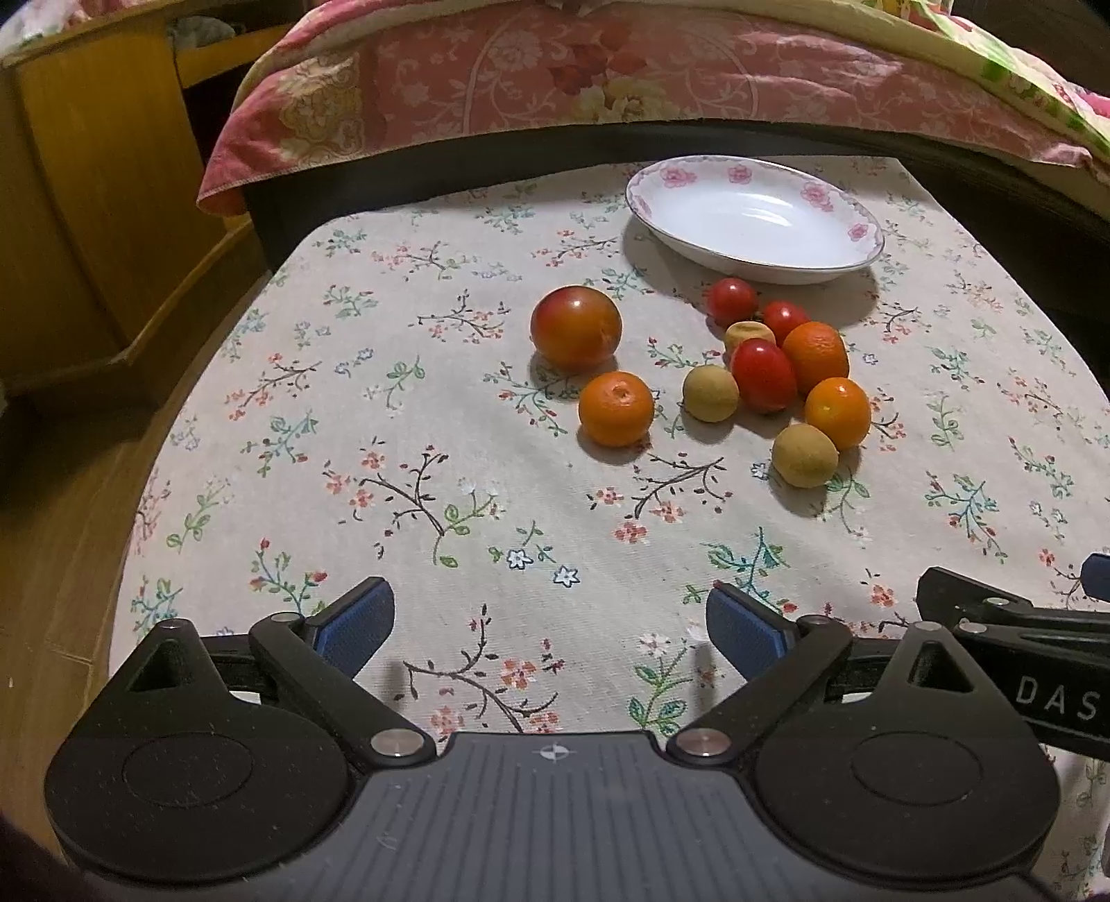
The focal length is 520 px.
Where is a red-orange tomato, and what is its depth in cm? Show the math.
Pixel: (576, 324)
Opposite edges: (536, 347), (616, 307)
Span in the image = sqrt((616 - 536)**2 + (347 - 307)**2) = 89 px
Real span ~ 4.2 cm
Distance = focal length * real span / span in the image = 520 * 4.2 / 89 = 24.5 cm
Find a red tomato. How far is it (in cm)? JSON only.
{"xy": [761, 368], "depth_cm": 21.5}
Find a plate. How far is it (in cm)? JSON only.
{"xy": [761, 220], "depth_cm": 33.8}
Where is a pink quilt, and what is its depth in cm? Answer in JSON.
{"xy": [503, 67], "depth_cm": 33.3}
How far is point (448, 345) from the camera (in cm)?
26.7
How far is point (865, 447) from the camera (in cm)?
21.4
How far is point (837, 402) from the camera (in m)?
0.197
